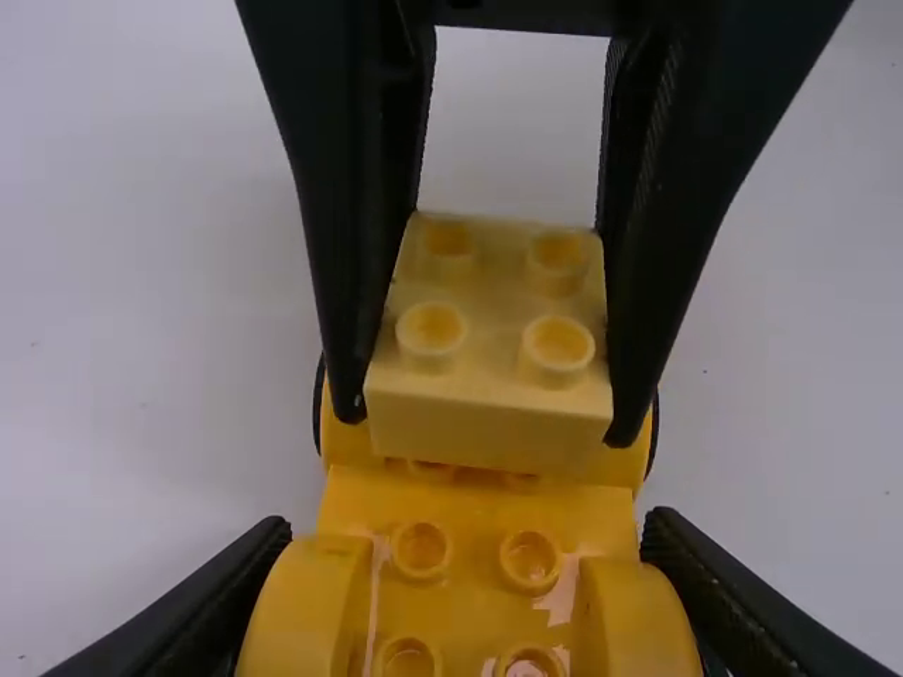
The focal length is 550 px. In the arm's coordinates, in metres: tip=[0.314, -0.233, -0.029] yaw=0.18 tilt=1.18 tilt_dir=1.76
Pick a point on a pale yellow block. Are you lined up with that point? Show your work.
Pale yellow block: at (487, 340)
Where the gripper would land if it went straight down: (466, 543)
Offset right in the image ~ 0.004 m
Offset up in the image ~ 0.013 m
Image right, in the arm's axes = (cos(yaw), sin(yaw)) = (cos(0.18), sin(0.18)) = (0.984, 0.179)
Image up, in the arm's axes = (-sin(yaw), cos(yaw)) = (-0.179, 0.984)
Move = offset right * image right + offset up * image up = 0.004 * (0.984, 0.179) + 0.013 * (-0.179, 0.984) = (0.002, 0.014) m
Goal = tip + move = (0.314, -0.233) + (0.002, 0.014) = (0.316, -0.219) m
Distance to move = sqrt(0.002**2 + 0.014**2) = 0.014 m
Lined up (within 0.02 m)? 0.014 < 0.02, so yes
